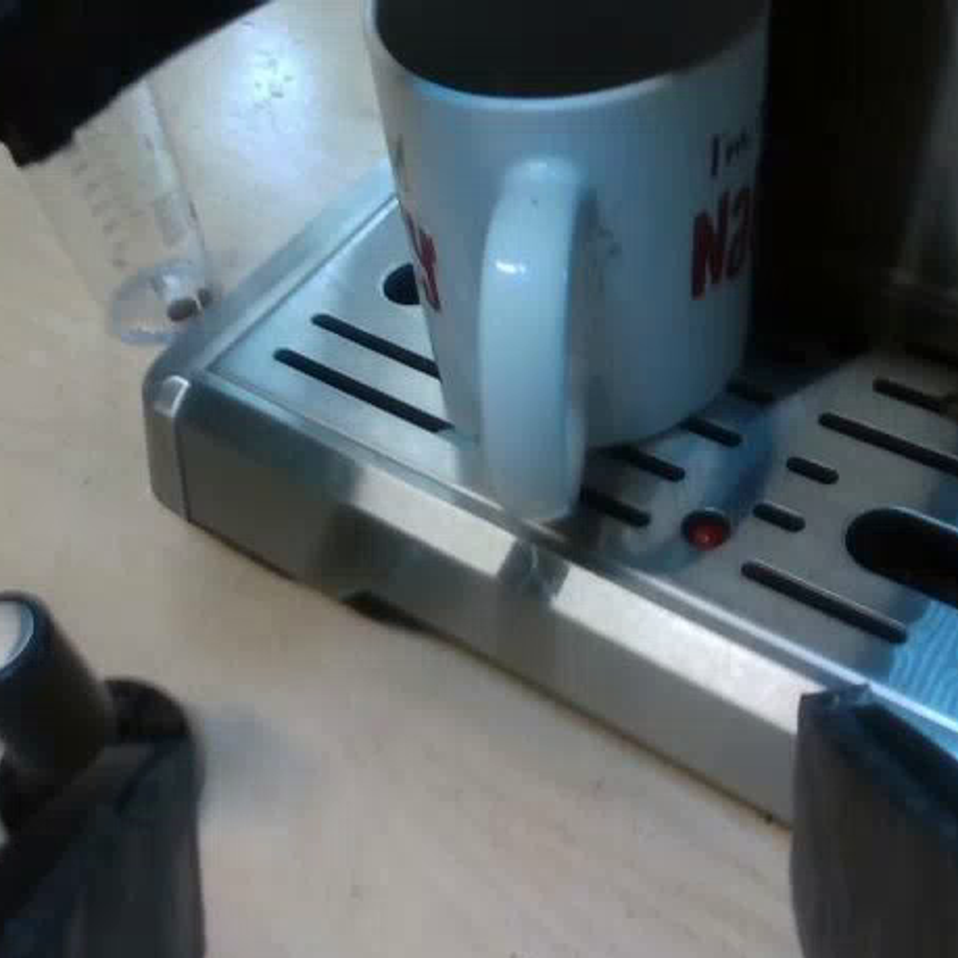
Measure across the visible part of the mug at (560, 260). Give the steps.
True span ≈ 7.6 cm
Edge pixels: (414, 260), (752, 260)
Span in pixels = 752 - 414 = 338 px
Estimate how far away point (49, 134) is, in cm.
19.6
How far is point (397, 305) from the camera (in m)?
0.345
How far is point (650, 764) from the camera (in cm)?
31.2
